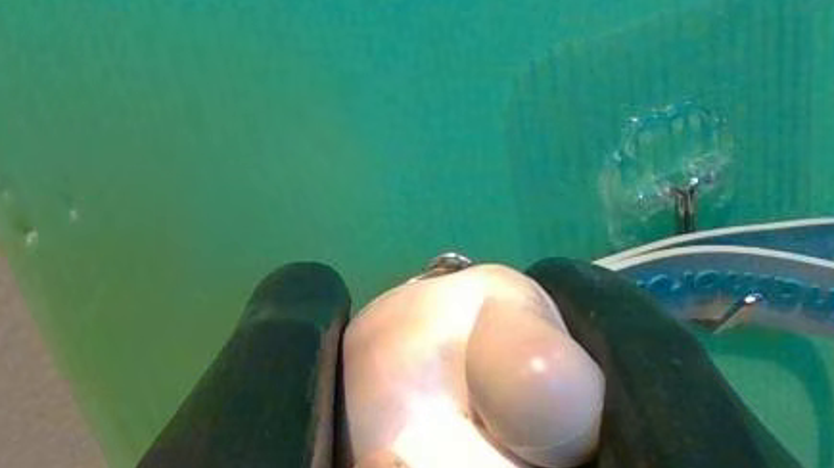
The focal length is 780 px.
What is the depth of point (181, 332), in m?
0.110
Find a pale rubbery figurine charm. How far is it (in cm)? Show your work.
Location: (472, 394)
Edge pixels: (349, 457), (560, 467)
Span in pixels = sqrt((560 - 349)^2 + (467 - 457)^2) = 211 px
Actual span: about 2.0 cm
Distance = focal length * actual span / span in pixels = 780 * 2.0 / 211 = 7.4 cm
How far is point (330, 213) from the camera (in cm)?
10.9
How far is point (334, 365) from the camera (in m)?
0.081
